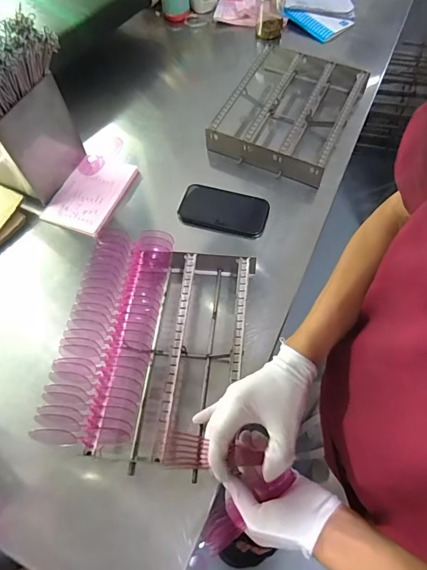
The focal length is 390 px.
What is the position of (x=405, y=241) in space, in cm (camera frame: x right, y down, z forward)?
(16.6, -3.8, 32.8)

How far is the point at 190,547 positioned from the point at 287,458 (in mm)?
218

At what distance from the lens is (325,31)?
0.957 metres

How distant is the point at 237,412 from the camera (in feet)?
1.397

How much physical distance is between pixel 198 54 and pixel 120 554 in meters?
1.131

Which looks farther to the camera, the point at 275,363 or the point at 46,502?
the point at 46,502

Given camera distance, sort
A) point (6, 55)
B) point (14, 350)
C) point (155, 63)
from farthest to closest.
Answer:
1. point (155, 63)
2. point (14, 350)
3. point (6, 55)

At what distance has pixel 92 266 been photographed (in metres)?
0.570

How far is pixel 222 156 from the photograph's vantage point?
2.588 ft

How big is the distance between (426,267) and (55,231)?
0.646 m

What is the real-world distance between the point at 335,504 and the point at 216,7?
3.755ft

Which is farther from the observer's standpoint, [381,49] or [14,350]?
[381,49]

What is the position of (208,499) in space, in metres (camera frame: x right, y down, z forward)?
(-0.006, 0.280, 0.535)

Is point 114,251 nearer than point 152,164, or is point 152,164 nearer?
point 114,251

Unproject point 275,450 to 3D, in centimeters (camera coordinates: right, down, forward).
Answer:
(6.4, 16.8, 41.0)

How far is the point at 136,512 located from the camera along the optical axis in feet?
1.782

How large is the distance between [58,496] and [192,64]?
1086mm

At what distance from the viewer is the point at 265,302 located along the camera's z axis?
64.6cm

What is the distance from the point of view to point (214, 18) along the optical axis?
1.002 m

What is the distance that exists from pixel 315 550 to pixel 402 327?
0.787ft

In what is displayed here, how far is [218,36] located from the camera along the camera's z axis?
101.2 cm

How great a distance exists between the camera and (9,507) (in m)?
0.543

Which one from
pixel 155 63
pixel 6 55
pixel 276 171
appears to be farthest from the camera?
pixel 155 63
